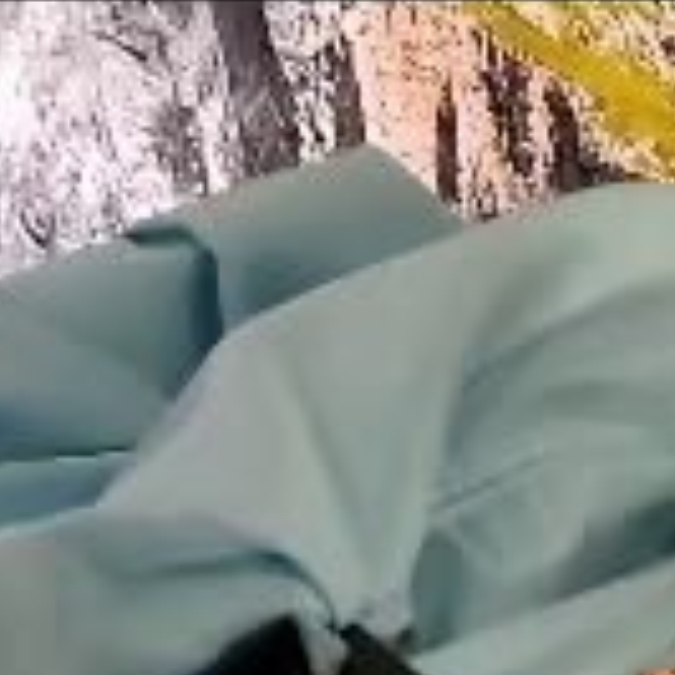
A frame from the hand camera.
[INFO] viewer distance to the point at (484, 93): 435mm
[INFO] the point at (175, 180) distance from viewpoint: 370mm
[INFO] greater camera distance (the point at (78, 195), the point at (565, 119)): the point at (565, 119)
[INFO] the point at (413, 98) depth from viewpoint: 419mm
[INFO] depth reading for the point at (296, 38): 395mm
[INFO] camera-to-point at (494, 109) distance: 437mm
